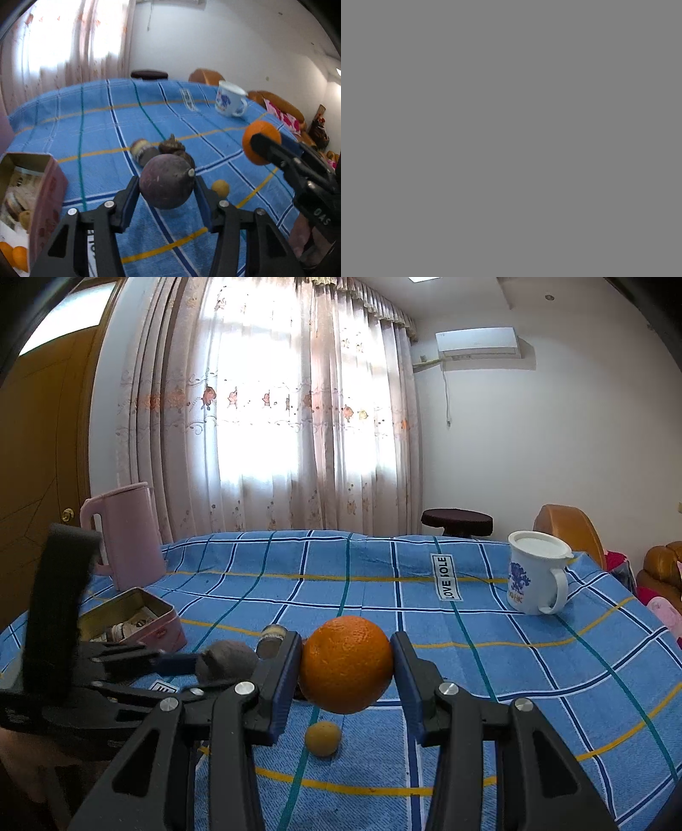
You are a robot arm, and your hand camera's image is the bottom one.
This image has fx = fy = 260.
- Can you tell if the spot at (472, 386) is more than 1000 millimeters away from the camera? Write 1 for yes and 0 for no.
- 1
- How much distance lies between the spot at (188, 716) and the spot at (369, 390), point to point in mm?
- 2186 millimeters
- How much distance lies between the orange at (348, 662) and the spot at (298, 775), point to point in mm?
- 111 millimeters
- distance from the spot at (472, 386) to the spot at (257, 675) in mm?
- 2744 millimeters
